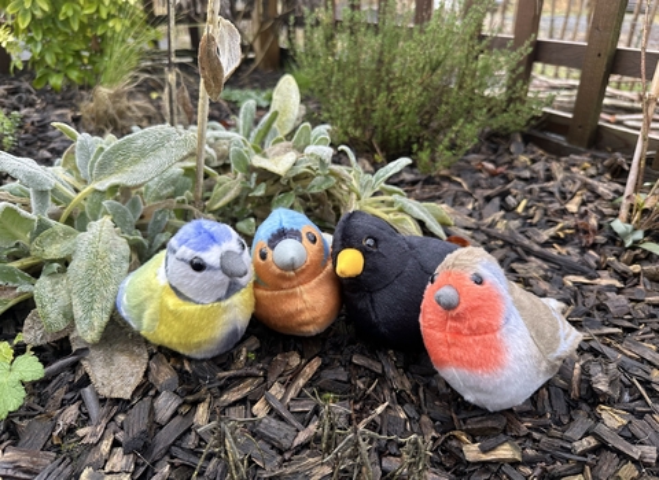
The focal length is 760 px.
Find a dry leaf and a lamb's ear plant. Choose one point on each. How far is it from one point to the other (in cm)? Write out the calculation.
Dry leaf: pixel (218, 58), depth ≈ 55.5 cm
Lamb's ear plant: pixel (302, 173), depth ≈ 68.6 cm
Difference in the image plane ≈ 9.2 cm
Depth difference = 68.6 − 55.5 = 13.1 cm
Distance = √(difference in the image plane² + depth difference²) = √(9.2² + 13.1²) = 16.0 cm
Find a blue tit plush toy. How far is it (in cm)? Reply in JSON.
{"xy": [192, 291], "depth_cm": 52.7}
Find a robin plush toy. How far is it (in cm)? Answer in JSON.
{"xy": [490, 332], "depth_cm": 49.7}
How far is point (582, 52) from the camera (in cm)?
91.6
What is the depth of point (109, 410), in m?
0.539
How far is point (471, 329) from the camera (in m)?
0.499
